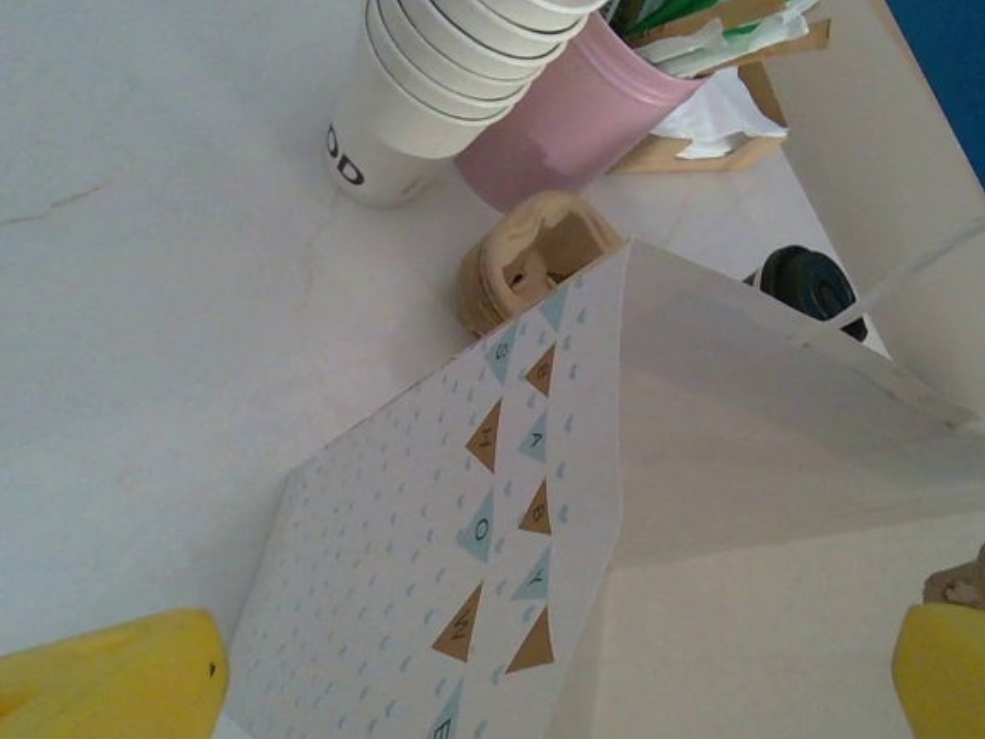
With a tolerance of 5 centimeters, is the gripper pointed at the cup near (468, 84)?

no

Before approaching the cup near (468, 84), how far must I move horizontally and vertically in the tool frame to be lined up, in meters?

left 0.040; up 0.066

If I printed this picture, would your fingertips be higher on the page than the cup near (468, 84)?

no

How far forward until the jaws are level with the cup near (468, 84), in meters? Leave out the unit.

0.270

